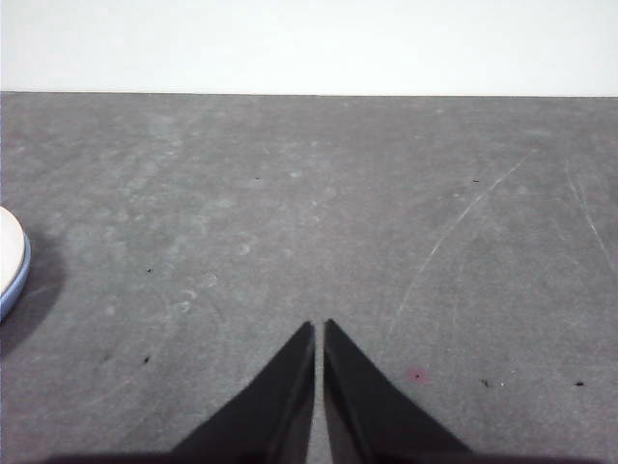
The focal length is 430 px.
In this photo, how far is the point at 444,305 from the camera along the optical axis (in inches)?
11.73

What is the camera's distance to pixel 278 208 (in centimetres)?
40.3

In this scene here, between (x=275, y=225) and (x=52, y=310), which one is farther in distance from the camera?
(x=275, y=225)

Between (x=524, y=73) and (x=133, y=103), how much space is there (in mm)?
586

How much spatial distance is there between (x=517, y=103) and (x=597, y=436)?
1.778ft

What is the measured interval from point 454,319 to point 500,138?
337 millimetres

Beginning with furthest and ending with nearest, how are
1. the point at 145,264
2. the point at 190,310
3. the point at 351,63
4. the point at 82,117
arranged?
the point at 351,63 > the point at 82,117 > the point at 145,264 > the point at 190,310

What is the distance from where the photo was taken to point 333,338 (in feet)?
0.35

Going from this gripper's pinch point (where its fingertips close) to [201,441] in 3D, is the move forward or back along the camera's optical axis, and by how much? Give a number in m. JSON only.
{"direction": "back", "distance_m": 0.054}

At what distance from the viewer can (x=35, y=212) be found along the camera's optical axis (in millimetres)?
396

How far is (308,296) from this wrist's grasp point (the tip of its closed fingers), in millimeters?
182

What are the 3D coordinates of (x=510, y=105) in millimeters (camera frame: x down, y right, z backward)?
(-184, 285, -645)

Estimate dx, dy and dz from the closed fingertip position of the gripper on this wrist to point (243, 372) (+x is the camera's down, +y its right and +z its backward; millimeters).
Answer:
(52, -43, -128)

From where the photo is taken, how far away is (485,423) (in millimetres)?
226

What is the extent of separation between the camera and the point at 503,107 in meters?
0.64

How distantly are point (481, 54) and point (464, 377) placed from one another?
547 mm

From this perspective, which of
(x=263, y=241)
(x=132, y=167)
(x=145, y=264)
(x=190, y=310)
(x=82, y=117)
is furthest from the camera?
(x=82, y=117)

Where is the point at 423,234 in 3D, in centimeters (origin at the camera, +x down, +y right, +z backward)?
(0.3, 9.0, -36.9)

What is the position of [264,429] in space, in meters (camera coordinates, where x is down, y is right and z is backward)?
(0.033, -0.009, -0.072)

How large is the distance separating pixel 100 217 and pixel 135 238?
0.05 m

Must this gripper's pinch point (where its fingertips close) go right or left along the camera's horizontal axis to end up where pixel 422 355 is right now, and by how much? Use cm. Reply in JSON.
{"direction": "right", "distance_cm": 6.3}

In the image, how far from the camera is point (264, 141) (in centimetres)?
53.5

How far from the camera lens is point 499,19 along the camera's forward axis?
0.62 m

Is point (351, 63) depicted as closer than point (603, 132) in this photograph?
No

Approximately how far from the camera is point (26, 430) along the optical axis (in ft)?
0.72

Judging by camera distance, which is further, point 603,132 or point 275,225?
point 603,132

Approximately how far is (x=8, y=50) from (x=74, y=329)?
60.0 centimetres
